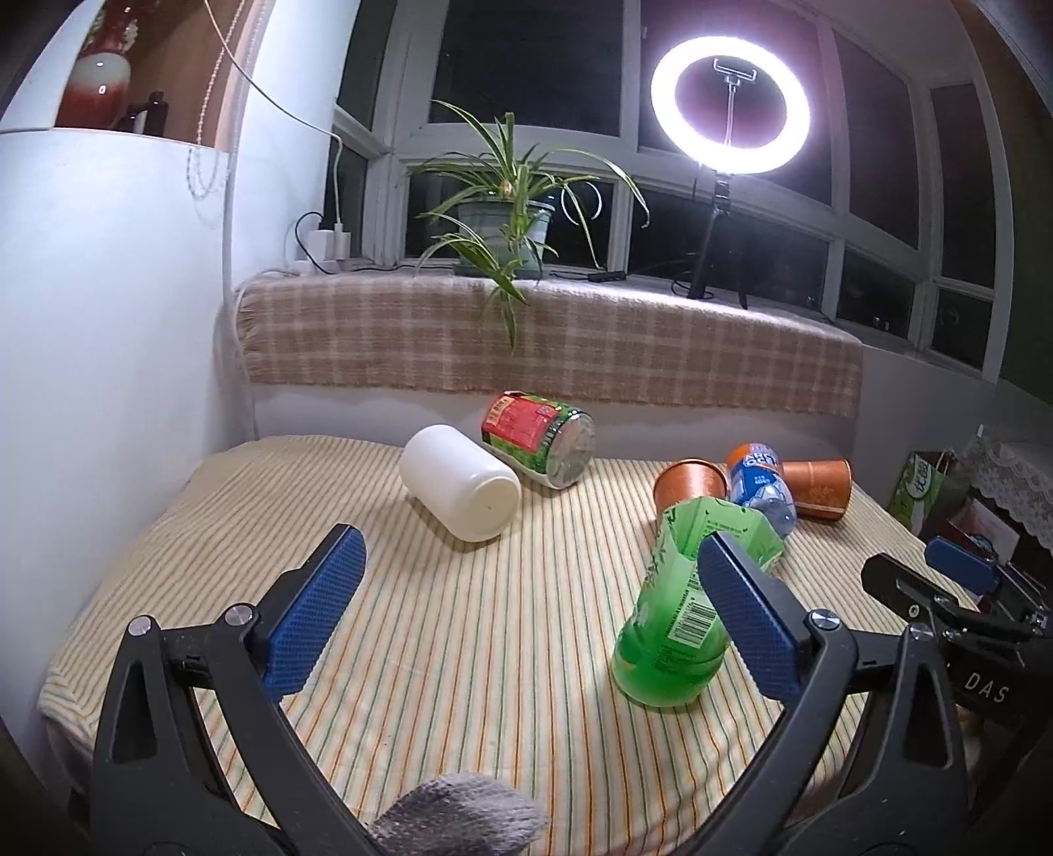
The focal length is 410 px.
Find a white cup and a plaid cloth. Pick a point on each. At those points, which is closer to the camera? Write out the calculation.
White cup: pixel (473, 492), depth ≈ 29.5 cm
Plaid cloth: pixel (396, 331), depth ≈ 45.6 cm
Compare the depths: 29.5 < 45.6
Closer to the camera: white cup
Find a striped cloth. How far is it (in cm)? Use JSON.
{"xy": [466, 658], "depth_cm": 21.7}
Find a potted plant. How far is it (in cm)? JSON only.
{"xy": [499, 215], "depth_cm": 51.8}
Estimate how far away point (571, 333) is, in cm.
46.6
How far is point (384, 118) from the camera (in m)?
0.903
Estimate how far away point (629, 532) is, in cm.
35.2
